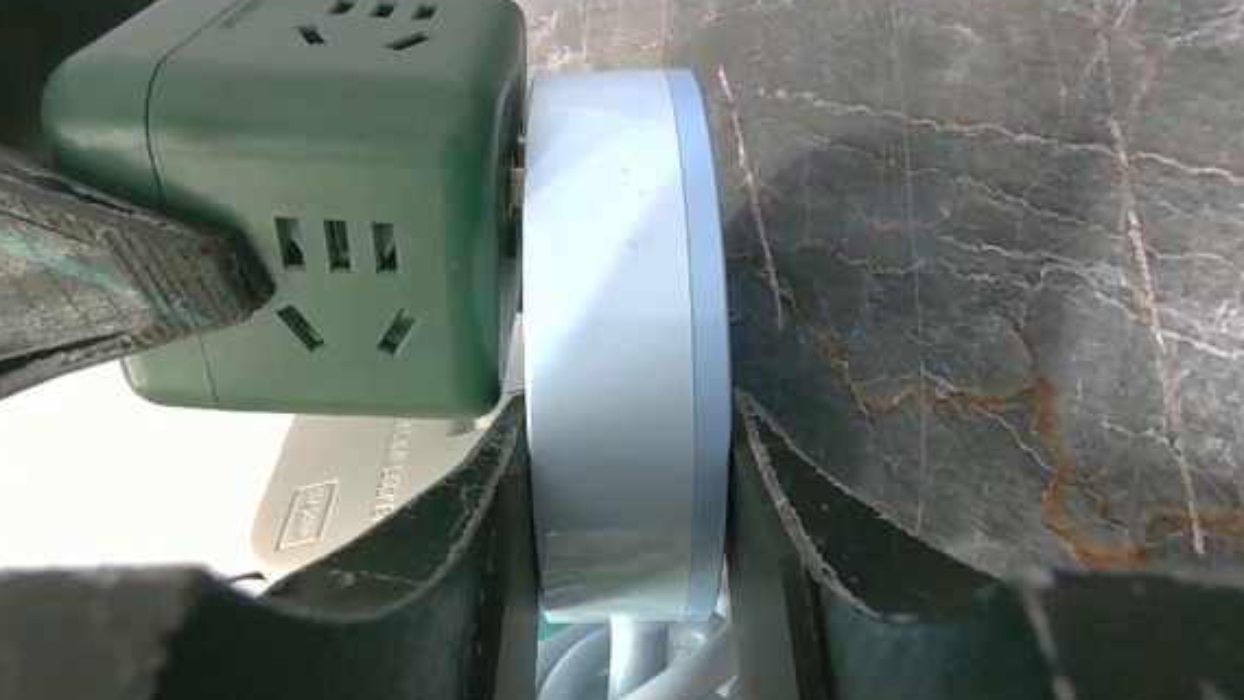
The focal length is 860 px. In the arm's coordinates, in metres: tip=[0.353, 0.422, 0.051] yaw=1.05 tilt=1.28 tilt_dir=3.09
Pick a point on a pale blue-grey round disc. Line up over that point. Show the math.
Pale blue-grey round disc: pixel (624, 335)
Going straight down, the gripper lands at: (640, 412)
Offset right in the image ≈ 0.030 m
Offset up in the image ≈ 0.009 m
Image right, in the arm's axes = (cos(yaw), sin(yaw)) = (cos(1.05), sin(1.05)) = (0.498, 0.867)
Image up, in the arm's axes = (-sin(yaw), cos(yaw)) = (-0.867, 0.498)
Move = offset right × image right + offset up × image up = 0.030 × (0.498, 0.867) + 0.009 × (-0.867, 0.498) = (0.007, 0.030) m
New position = tip + move = (0.353, 0.422) + (0.007, 0.030) = (0.360, 0.452) m
Length of the move = √(0.007² + 0.030²) = 0.031 m
Lined up before moving (within 0.02 m)? 0.031 ≥ 0.02, so no
